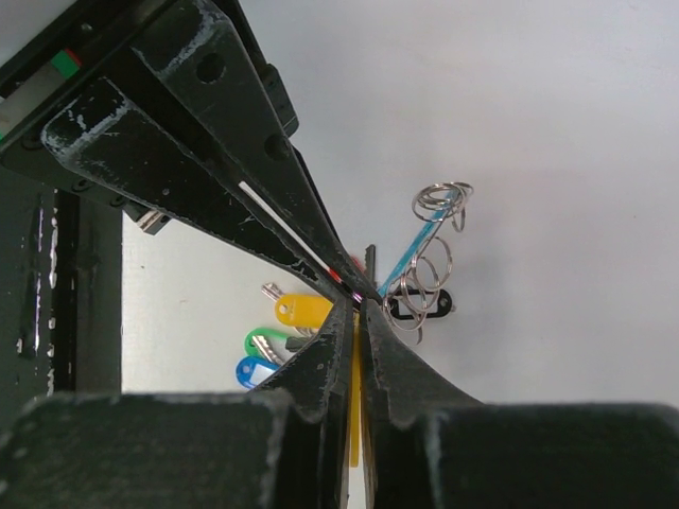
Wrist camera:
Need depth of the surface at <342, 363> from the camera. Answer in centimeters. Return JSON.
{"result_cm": 9.2}

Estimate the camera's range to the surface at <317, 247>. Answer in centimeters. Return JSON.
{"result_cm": 15.8}

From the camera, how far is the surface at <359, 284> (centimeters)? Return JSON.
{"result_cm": 17.2}

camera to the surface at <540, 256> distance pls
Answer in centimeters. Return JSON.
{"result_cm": 36.1}

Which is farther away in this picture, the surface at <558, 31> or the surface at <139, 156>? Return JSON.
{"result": "surface at <558, 31>"}

